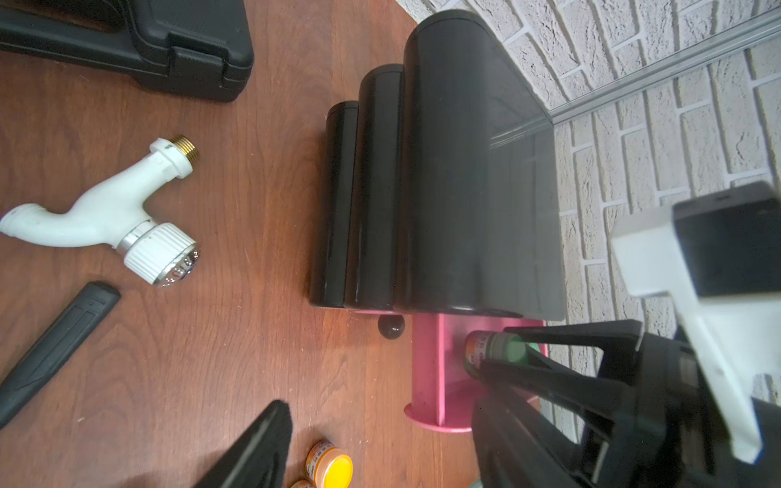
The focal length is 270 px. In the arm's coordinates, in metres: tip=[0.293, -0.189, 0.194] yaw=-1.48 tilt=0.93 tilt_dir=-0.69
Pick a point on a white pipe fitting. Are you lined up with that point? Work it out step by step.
White pipe fitting: at (107, 217)
Spot straight below the gripper: (232, 338)
Gap right in the picture ≈ -0.081 m
Gap up in the picture ≈ 0.081 m
Picture right, in the arm's axes = (cos(yaw), sin(yaw)) = (cos(-1.48), sin(-1.48)) = (0.091, -0.996)
Picture up, in the arm's axes = (-sin(yaw), cos(yaw)) = (0.996, 0.091)
Move = gap right × picture right + gap up × picture up = -0.081 × (0.091, -0.996) + 0.081 × (0.996, 0.091) = (0.073, 0.088) m
New position = tip + move = (0.293, -0.189) + (0.073, 0.088) = (0.366, -0.101) m
Length of the move = √(0.073² + 0.088²) = 0.114 m
Lined up (within 0.02 m)? 0.114 ≥ 0.02, so no
